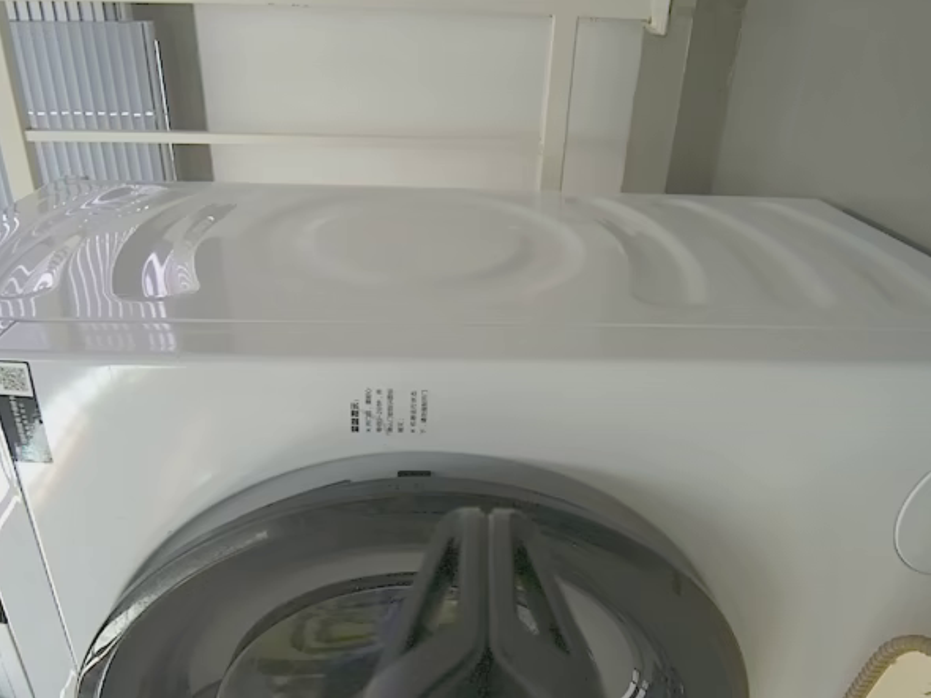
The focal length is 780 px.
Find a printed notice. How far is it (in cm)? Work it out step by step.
Position in the image: (390, 409)
Endpoints: (349, 410), (429, 410)
Size in pixels = 429 - 349 = 80 px
Real size ≈ 4.6 cm
Depth = focal length · real size / size in pixels = 780 · 4.6 / 80 = 44.8 cm
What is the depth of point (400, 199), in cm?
70.0
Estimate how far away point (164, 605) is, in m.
0.469
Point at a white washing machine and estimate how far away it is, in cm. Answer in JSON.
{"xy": [166, 401], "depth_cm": 43.6}
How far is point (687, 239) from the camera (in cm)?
62.6
